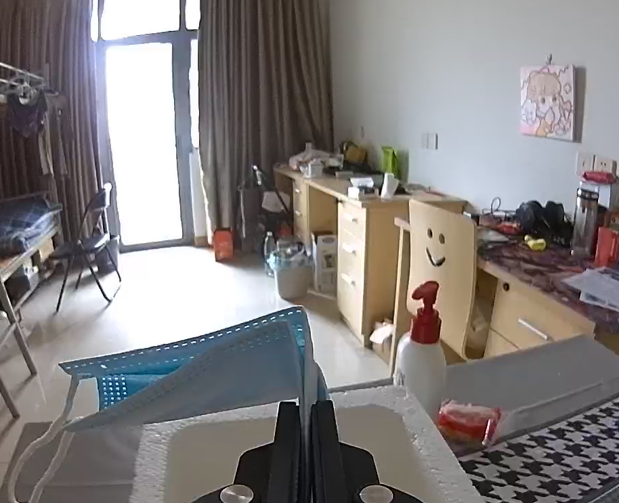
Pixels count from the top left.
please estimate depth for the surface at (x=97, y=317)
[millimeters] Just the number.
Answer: 2376
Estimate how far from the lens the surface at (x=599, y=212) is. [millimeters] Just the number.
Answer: 1109
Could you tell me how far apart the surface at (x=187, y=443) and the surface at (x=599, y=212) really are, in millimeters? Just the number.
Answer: 1364
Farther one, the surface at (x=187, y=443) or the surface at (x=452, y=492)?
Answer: surface at (x=187, y=443)
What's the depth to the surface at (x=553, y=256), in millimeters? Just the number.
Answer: 1114
